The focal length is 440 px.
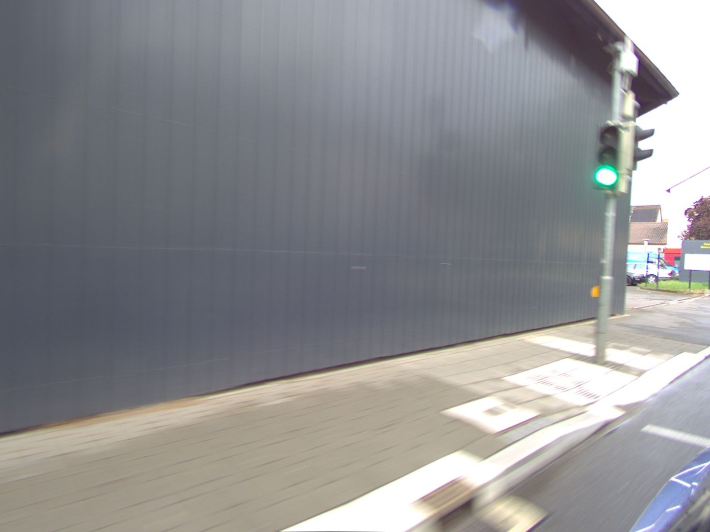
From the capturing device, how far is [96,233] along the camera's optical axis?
10.5 feet

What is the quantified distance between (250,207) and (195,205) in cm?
53

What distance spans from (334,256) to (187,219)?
5.52 ft

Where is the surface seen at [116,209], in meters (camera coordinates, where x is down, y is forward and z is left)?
(-0.42, 3.28, 1.83)

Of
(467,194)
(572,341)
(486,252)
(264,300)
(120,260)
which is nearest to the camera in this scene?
(120,260)

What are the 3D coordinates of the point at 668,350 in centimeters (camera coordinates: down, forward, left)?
(131, 745, -507)

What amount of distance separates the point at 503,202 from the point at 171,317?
5597 millimetres

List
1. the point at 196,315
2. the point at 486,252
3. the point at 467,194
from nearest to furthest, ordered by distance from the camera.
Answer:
the point at 196,315, the point at 467,194, the point at 486,252

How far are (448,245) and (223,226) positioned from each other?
3439 millimetres

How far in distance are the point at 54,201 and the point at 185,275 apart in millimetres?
1093

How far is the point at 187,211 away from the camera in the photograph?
12.0ft

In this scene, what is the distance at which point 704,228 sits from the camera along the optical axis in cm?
3525

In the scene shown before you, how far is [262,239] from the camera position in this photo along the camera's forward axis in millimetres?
4200

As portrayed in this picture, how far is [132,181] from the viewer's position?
10.8 ft

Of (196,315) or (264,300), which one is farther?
(264,300)

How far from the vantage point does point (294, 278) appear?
448 centimetres

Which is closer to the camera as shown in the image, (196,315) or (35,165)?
(35,165)

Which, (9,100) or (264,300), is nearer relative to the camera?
(9,100)

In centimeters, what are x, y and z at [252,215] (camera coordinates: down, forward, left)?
(-45, 408, 96)

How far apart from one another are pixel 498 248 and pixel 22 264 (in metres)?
6.30

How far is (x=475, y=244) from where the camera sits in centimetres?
677

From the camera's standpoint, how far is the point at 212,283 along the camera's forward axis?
3811mm

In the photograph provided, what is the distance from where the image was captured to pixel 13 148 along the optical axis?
9.14 feet
